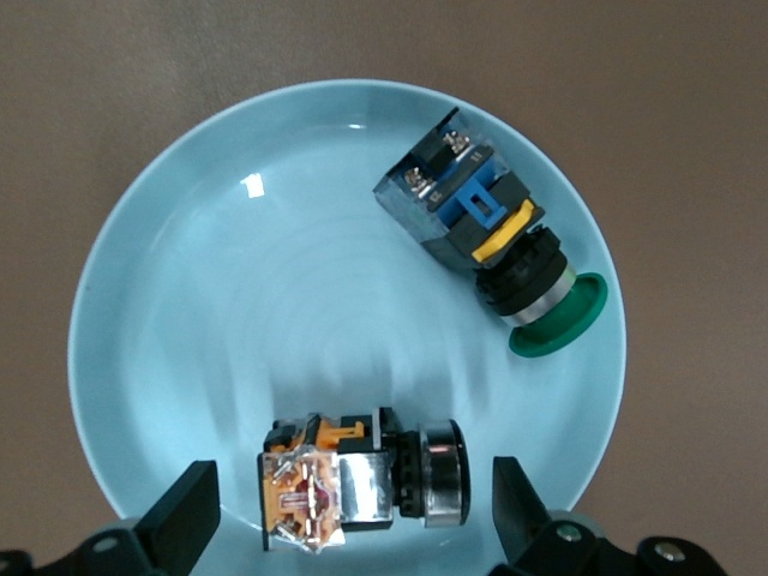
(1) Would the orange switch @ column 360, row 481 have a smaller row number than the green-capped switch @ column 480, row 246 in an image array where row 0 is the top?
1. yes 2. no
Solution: 2
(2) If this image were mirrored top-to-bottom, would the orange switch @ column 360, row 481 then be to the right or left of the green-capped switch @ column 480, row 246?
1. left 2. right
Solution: 1
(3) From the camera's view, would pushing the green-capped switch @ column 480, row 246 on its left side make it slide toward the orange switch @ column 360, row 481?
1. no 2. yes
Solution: 1
